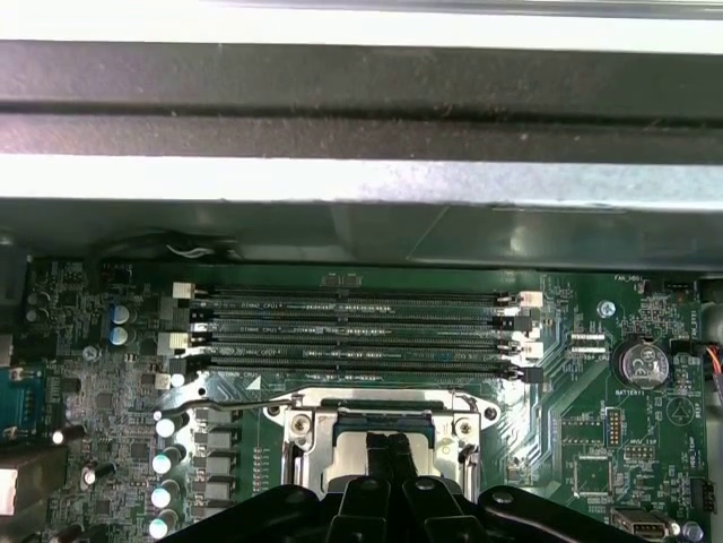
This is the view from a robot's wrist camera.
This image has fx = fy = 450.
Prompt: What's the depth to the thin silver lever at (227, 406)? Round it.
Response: approx. 19cm

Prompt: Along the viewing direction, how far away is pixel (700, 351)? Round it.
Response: approx. 19cm

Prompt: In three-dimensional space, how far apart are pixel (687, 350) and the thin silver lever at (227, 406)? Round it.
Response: approx. 20cm

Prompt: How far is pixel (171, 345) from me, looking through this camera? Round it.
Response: approx. 18cm

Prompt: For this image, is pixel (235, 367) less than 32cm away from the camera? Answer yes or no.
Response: yes

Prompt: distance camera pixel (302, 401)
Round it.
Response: approx. 19cm

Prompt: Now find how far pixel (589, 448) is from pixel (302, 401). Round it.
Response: approx. 13cm

